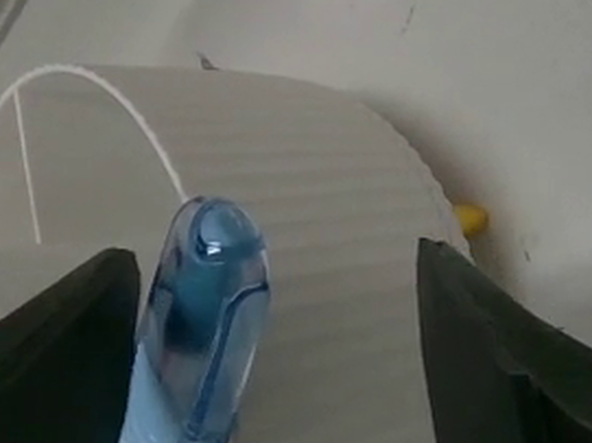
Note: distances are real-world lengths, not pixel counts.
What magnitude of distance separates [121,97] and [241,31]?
124 mm

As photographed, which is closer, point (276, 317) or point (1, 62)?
point (276, 317)

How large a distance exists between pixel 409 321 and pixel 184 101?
7.1cm

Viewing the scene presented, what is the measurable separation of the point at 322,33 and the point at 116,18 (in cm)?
13.9

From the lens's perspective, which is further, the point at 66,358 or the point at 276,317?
the point at 276,317

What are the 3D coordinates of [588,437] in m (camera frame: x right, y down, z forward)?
(0.023, 0.017, 0.068)

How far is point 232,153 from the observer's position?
7.40 inches

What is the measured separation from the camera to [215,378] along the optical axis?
0.476 feet

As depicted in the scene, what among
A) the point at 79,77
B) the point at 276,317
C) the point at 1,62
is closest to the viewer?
the point at 276,317

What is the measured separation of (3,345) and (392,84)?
0.172 meters

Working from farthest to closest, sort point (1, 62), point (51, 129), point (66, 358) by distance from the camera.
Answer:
point (1, 62), point (51, 129), point (66, 358)

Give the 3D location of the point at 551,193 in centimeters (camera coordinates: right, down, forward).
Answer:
(6.3, -0.7, 21.3)

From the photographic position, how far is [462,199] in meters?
0.235

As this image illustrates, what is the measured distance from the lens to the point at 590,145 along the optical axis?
203 millimetres

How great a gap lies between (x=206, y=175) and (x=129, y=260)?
0.041m

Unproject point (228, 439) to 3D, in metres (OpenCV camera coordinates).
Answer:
(-0.012, 0.039, 0.161)

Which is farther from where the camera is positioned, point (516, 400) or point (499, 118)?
point (499, 118)

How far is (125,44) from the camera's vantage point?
1.220 ft

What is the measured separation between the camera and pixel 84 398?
0.115 m

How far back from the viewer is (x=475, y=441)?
103 mm

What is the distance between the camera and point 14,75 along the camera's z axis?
471mm

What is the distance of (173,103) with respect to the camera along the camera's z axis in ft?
0.637

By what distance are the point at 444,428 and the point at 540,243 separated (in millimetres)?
100
